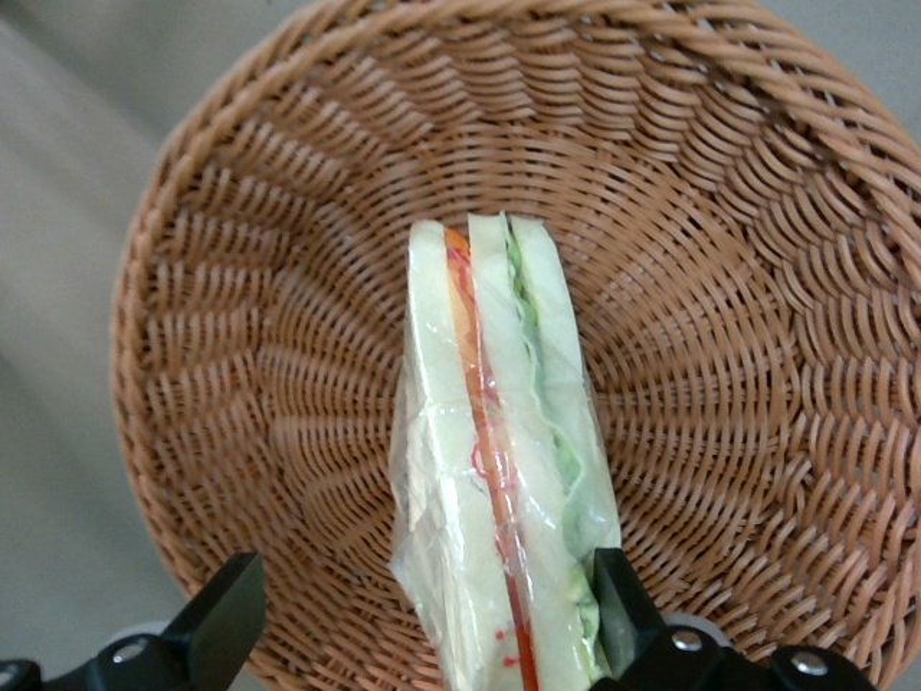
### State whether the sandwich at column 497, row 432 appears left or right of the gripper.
Right.

